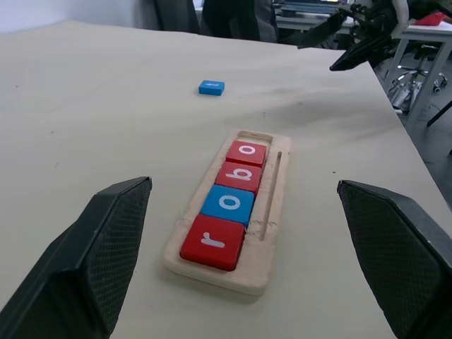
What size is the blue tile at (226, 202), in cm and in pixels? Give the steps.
Real size ≈ 3.3 cm
Opposite edges: (207, 197), (250, 210)
Size in the image = √((250 - 207)² + (210 - 197)²) = 45 px
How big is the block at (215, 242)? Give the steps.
Real size ≈ 3.3 cm
Opposite edges: (187, 234), (240, 249)
Size in the image = √((240 - 187)² + (249 - 234)²) = 55 px
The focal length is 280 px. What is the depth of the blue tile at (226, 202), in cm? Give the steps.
Distance = focal length · real size / size in the image = 280 · 3.3 / 45 = 20.5 cm
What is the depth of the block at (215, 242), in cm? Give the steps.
Distance = focal length · real size / size in the image = 280 · 3.3 / 55 = 16.8 cm
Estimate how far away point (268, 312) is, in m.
0.151
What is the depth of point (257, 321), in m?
0.146
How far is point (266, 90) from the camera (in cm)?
43.0
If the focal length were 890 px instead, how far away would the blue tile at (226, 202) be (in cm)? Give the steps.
Distance = focal length · real size / size in the image = 890 · 3.3 / 45 = 65.3 cm
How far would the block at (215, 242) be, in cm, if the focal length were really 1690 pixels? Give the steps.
Distance = focal length · real size / size in the image = 1690 · 3.3 / 55 = 101.4 cm
